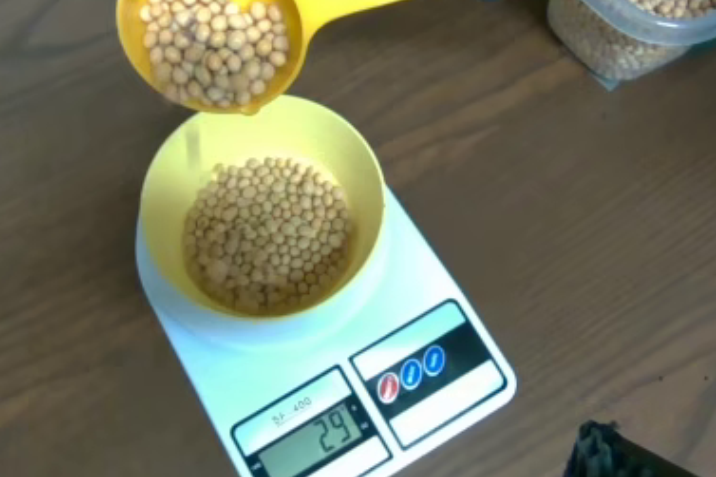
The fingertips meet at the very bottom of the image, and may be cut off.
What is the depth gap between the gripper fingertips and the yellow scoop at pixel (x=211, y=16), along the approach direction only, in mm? 148 mm.
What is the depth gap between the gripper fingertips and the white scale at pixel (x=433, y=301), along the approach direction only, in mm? 223 mm.
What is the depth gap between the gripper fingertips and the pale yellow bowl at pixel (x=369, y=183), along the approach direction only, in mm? 223 mm.
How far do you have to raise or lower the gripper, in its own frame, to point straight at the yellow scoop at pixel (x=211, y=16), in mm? Up: 53 mm.
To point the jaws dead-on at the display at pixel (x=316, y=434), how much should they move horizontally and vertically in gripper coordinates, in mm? Right: 21 mm, down: 155 mm.
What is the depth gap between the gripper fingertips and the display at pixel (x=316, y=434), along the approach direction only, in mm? 178 mm.
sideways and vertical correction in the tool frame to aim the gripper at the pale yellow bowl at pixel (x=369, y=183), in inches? Right: 1.8 in, down: 1.3 in.
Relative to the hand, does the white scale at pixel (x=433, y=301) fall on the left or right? Right.
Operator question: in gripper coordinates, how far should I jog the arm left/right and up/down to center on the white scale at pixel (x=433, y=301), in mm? Right: 86 mm, down: 101 mm.
